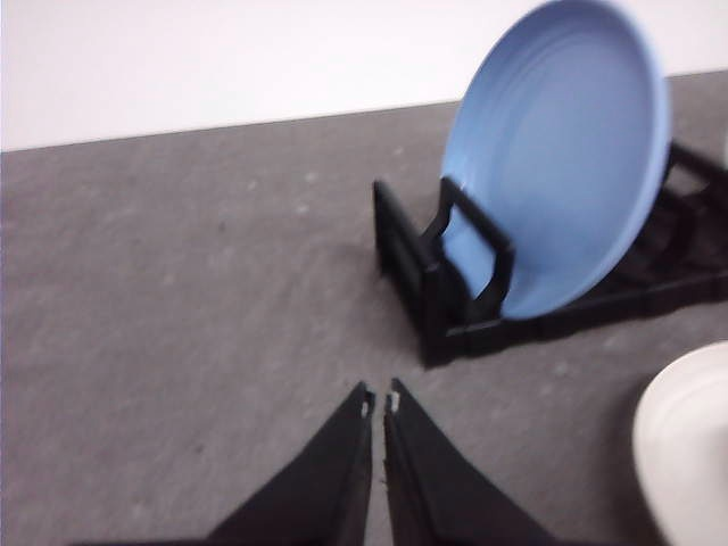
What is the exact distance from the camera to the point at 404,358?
0.33 m

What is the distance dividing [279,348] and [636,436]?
0.21 metres

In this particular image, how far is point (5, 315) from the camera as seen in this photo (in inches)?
15.22

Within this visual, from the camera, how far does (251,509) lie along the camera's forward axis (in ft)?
0.24

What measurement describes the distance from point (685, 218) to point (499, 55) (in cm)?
16.7

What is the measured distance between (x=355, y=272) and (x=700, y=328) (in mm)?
244

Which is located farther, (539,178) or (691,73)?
(691,73)

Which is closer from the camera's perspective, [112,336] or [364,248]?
[112,336]

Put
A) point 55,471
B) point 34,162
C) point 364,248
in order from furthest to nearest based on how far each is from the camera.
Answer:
1. point 34,162
2. point 364,248
3. point 55,471

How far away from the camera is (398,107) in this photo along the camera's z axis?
738 mm

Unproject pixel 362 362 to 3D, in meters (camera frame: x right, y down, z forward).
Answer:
(-0.010, 0.058, 0.331)

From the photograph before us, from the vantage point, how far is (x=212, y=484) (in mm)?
267

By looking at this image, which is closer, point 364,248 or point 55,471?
point 55,471

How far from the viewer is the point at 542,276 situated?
1.088 feet

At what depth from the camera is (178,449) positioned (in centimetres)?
28.5

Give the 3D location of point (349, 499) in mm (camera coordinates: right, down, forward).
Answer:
(-4, 34, 78)

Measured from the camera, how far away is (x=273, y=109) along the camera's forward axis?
0.70m

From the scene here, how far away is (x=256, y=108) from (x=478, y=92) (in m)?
0.40

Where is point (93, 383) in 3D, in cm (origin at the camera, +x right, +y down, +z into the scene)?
(-17.9, 7.1, 32.7)

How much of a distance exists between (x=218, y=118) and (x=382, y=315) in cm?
45.7

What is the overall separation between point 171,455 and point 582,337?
10.25 inches

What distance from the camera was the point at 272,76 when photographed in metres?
0.68

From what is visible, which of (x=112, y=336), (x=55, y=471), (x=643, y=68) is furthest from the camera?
(x=112, y=336)
